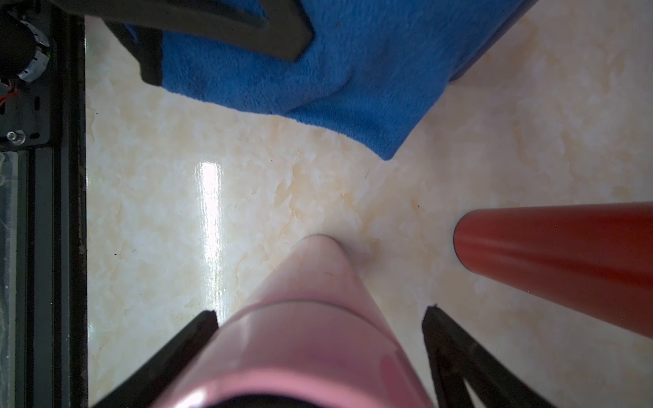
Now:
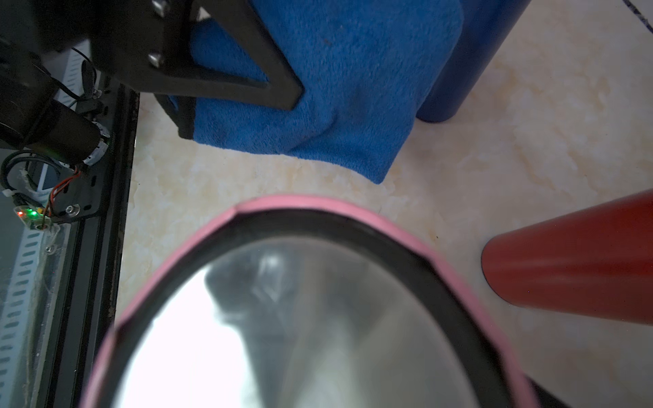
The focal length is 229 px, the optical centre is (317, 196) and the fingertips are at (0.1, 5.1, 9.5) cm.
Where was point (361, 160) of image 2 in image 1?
[372, 132]
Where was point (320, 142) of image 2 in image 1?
[326, 106]
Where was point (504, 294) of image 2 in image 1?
[466, 263]
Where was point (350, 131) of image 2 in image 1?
[364, 95]
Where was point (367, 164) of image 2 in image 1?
[378, 138]
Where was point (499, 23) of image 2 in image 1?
out of view
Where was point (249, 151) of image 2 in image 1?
[237, 108]
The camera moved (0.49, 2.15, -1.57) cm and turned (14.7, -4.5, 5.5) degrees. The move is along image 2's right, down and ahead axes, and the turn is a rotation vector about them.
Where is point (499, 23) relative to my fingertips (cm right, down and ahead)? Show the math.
Match in image 1: out of view, so can't triangulate
Depth by eye ≈ 17.1 cm
Right of the camera ≈ 13.7 cm
Down from the camera ≈ -12.1 cm
From the fingertips = (right, down, depth) - fingertips = (13.7, -12.1, 17.1) - (0.1, 5.1, 9.5) = (13.6, -17.2, 7.6) cm
Is that point where the fingertips would close? no
